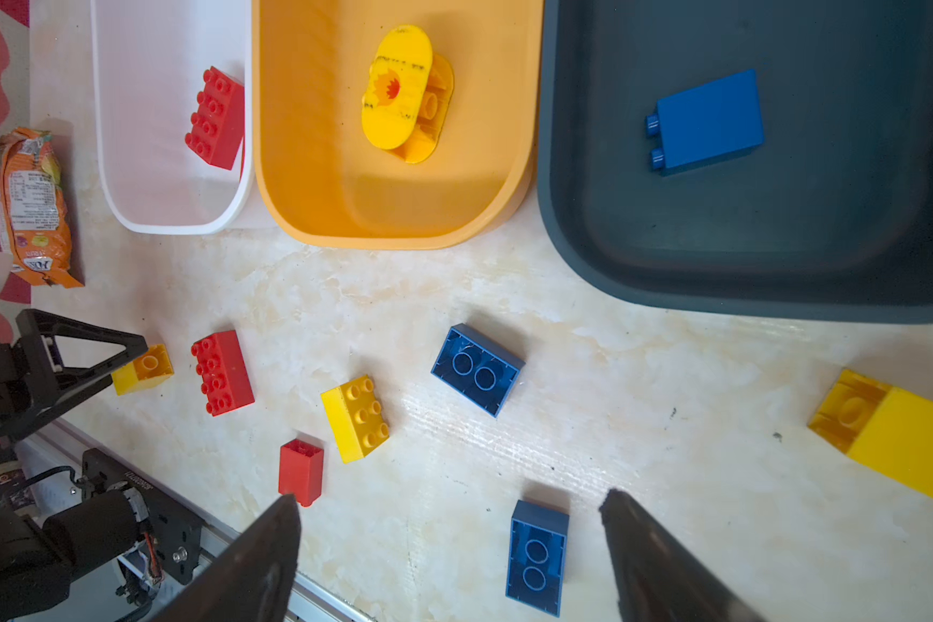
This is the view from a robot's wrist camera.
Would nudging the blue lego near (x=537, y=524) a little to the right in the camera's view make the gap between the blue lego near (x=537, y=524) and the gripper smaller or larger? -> larger
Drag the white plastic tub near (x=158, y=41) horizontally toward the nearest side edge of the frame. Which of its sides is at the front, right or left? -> left
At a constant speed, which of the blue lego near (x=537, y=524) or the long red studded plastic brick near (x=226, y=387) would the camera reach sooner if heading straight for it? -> the blue lego
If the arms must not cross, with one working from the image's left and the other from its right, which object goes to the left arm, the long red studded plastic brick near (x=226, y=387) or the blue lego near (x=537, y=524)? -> the long red studded plastic brick
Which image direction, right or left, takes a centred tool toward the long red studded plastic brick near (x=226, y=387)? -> left
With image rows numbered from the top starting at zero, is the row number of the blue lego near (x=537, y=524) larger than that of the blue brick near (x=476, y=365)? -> yes
